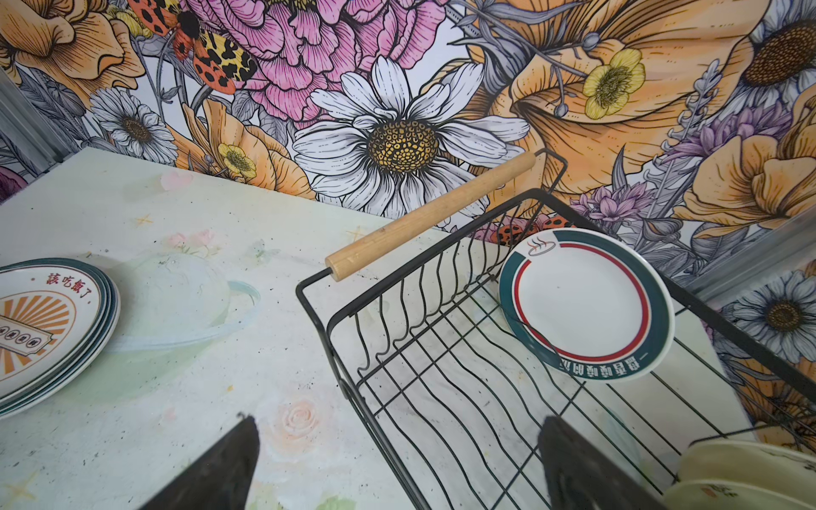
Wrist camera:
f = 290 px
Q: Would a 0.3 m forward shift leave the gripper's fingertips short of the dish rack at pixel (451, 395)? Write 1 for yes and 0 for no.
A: 0
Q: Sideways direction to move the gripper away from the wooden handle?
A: right
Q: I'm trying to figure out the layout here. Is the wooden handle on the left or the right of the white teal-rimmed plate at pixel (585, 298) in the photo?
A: left
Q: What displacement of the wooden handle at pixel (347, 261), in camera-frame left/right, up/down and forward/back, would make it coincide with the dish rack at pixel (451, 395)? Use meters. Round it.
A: right by 0.10 m, down by 0.15 m and forward by 0.15 m
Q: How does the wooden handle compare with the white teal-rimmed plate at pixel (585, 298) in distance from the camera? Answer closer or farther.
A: closer
